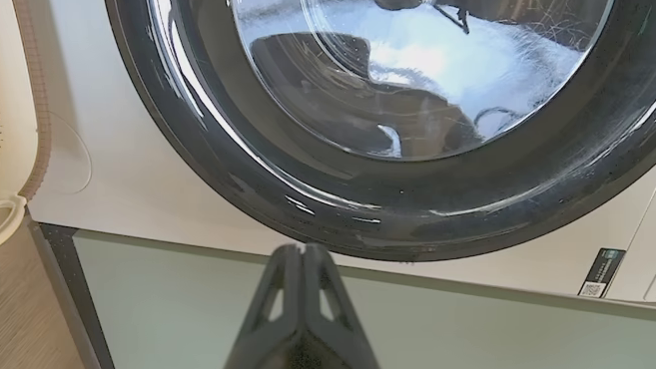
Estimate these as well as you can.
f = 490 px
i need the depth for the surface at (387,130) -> about 18.2 in
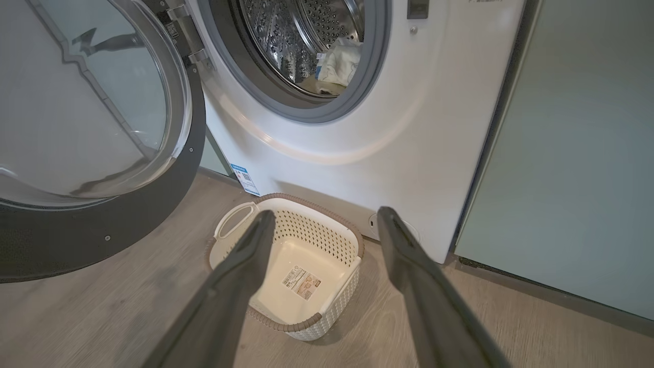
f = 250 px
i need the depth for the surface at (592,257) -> about 13.0 in
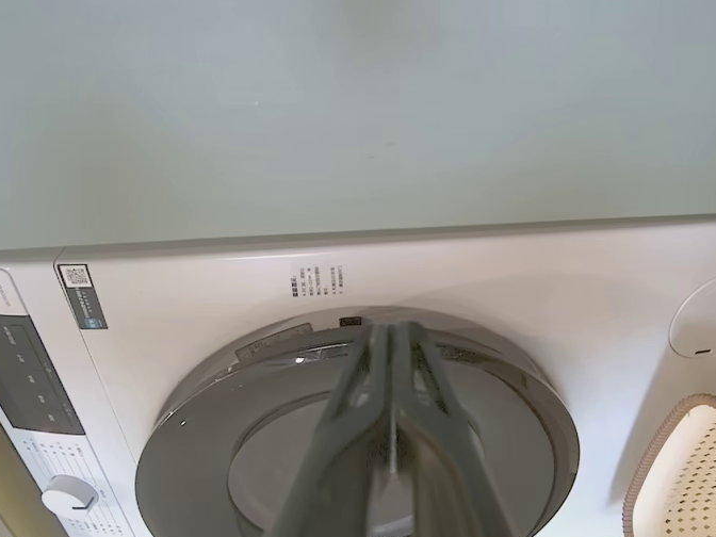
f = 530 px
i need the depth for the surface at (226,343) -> about 19.6 in
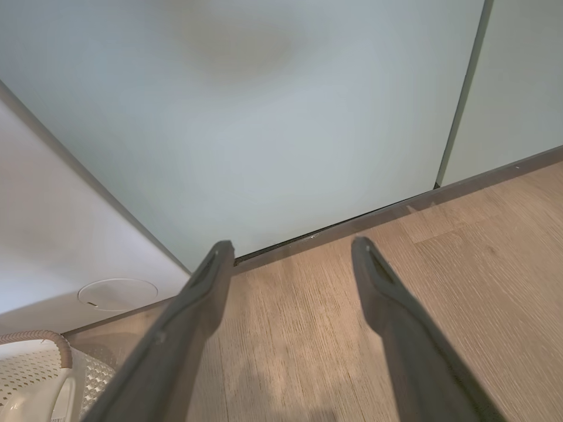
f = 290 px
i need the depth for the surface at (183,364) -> about 2.6 in
